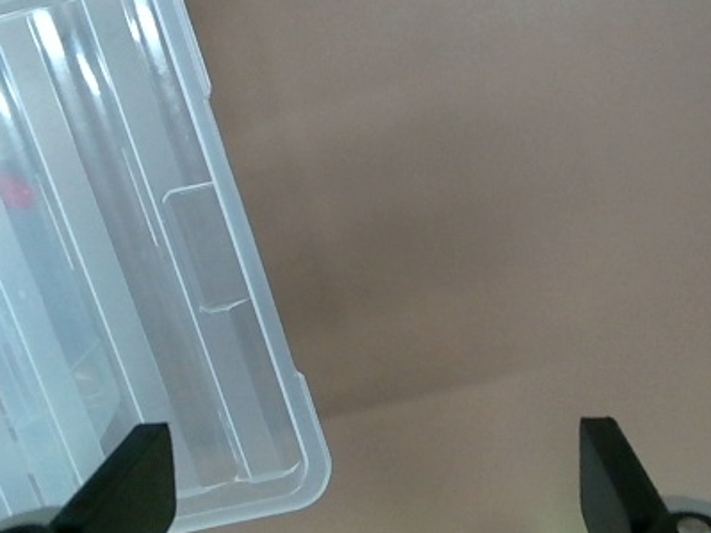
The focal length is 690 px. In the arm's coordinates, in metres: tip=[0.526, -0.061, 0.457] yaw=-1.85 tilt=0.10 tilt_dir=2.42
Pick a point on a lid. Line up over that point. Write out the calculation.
Lid: pixel (45, 266)
Spot straight below the gripper: (427, 144)
Offset right in the image ≈ -0.275 m
Offset up in the image ≈ -0.067 m
Image right, in the arm's axes = (cos(yaw), sin(yaw)) = (cos(-1.85), sin(-1.85)) = (-0.276, -0.961)
Image up, in the arm's axes = (-sin(yaw), cos(yaw)) = (0.961, -0.276)
Move = offset right × image right + offset up × image up = -0.275 × (-0.276, -0.961) + (-0.067) × (0.961, -0.276) = (0.012, 0.283) m
New position = tip + move = (0.526, -0.061) + (0.012, 0.283) = (0.538, 0.222) m
Distance to move = √(0.012² + 0.283²) = 0.283 m
Lined up before moving (within 0.02 m)? 0.283 ≥ 0.02, so no
